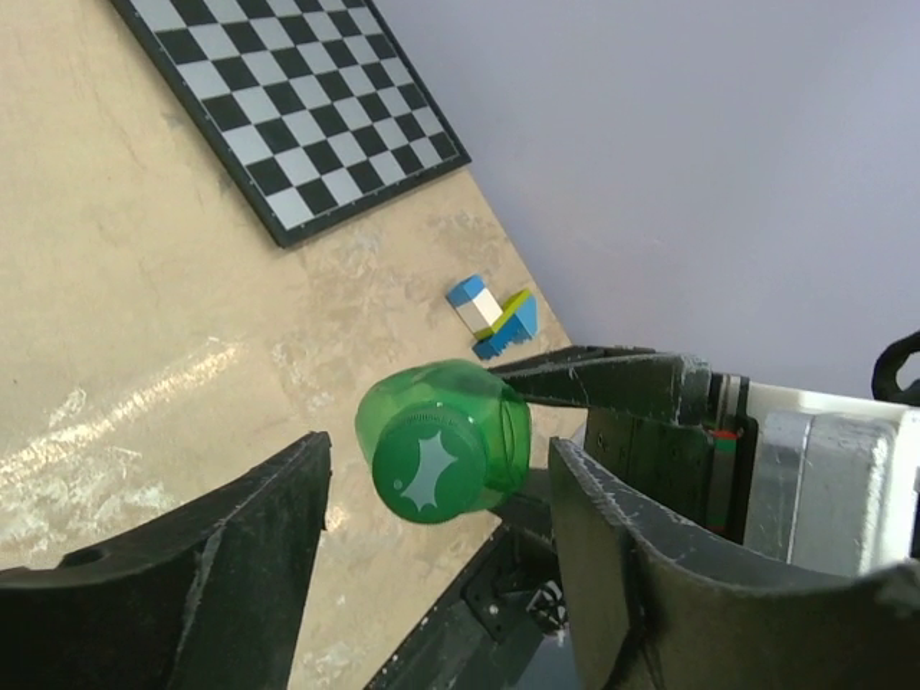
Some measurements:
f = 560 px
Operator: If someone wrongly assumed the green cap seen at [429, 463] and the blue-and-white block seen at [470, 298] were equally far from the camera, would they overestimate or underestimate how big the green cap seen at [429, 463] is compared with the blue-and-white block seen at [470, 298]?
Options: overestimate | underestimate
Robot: overestimate
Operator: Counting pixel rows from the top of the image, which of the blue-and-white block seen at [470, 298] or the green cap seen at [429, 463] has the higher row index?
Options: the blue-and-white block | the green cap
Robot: the green cap
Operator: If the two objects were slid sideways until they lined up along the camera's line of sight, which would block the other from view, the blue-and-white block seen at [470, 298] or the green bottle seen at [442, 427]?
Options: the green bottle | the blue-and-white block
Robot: the green bottle
